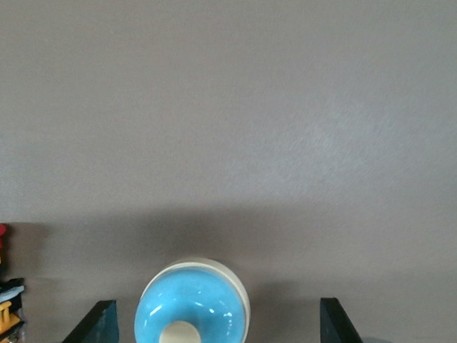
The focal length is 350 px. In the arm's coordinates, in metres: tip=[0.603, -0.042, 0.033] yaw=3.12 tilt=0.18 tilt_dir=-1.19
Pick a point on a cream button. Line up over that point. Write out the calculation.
Cream button: at (193, 332)
Where the gripper would land: (221, 298)
Offset right in the picture ~ -0.012 m
Offset up in the picture ~ -0.012 m
Picture right, in the arm's axes = (cos(yaw), sin(yaw)) = (cos(3.12), sin(3.12)) = (-1.000, 0.022)
Picture up, in the arm's axes = (-sin(yaw), cos(yaw)) = (-0.022, -1.000)
Move = offset right * picture right + offset up * picture up = -0.012 * (-1.000, 0.022) + (-0.012) * (-0.022, -1.000) = (0.012, 0.012) m
Target = tip + move = (0.603, -0.042) + (0.012, 0.012) = (0.615, -0.030) m
Length of the move = sqrt(0.012**2 + 0.012**2) = 0.017 m
Lined up to begin with (within 0.02 m)? 0.017 < 0.02, so yes
